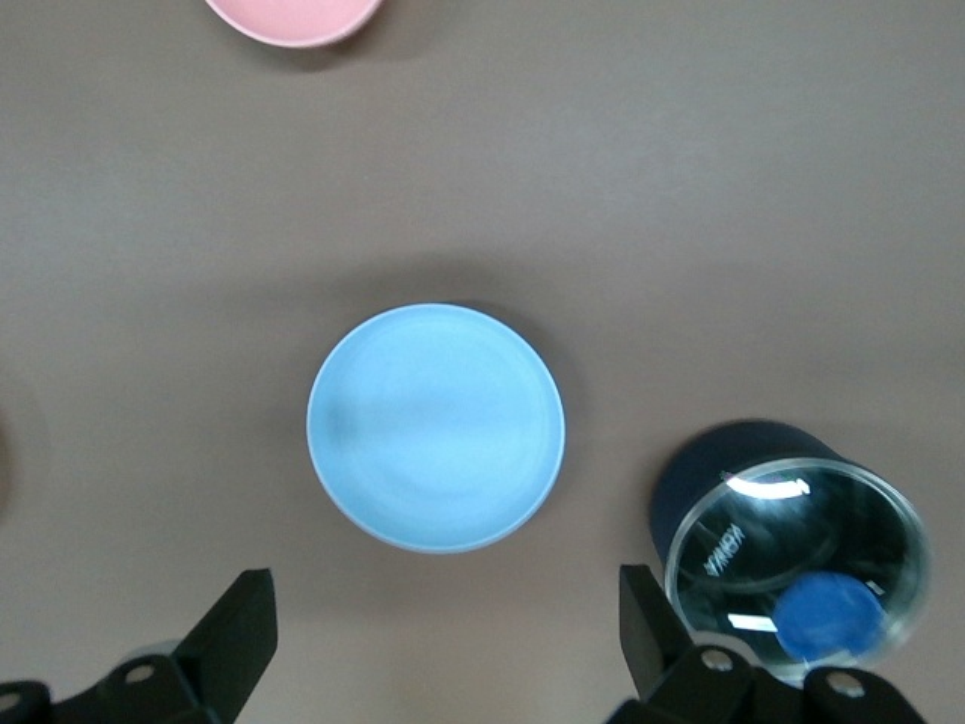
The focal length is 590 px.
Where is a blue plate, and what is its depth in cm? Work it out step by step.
Location: (438, 430)
Opposite edges: (314, 387), (559, 469)
Size in the image = sqrt((559 - 314)^2 + (469 - 387)^2) = 258 px
Physical size ≈ 20.1 cm
Depth = focal length * physical size / size in the image = 590 * 20.1 / 258 = 46.0 cm
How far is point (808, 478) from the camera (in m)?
0.373
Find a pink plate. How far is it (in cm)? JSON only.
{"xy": [290, 23], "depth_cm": 40.0}
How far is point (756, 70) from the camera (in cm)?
40.0
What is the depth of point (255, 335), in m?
0.471
